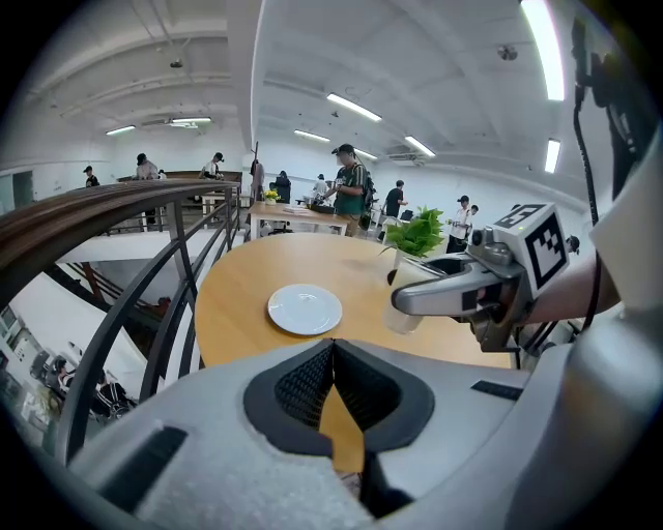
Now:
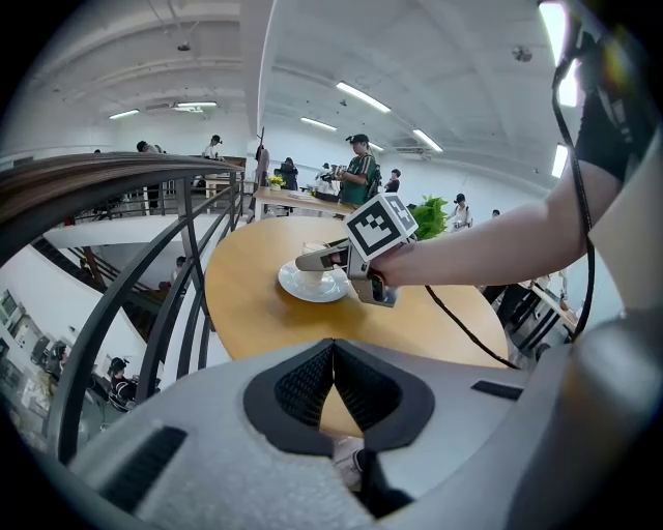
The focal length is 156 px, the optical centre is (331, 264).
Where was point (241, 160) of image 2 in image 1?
[237, 175]
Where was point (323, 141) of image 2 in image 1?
[317, 152]
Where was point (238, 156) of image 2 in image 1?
[234, 171]
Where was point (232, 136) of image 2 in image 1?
[228, 150]
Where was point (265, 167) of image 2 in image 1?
[260, 181]
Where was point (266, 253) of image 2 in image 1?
[259, 277]
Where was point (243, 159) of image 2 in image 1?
[239, 174]
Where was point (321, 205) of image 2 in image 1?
[317, 218]
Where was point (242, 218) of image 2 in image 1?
[240, 233]
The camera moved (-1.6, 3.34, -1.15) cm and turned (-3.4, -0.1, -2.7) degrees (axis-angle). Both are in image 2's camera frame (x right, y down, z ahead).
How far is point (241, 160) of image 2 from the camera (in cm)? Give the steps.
Match in image 1: (237, 175)
Lens distortion: too large to triangulate
Estimated depth ≈ 457.7 cm
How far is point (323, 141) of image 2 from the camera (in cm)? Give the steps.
Match in image 1: (317, 152)
Lens distortion: too large to triangulate
Estimated depth ≈ 524.3 cm
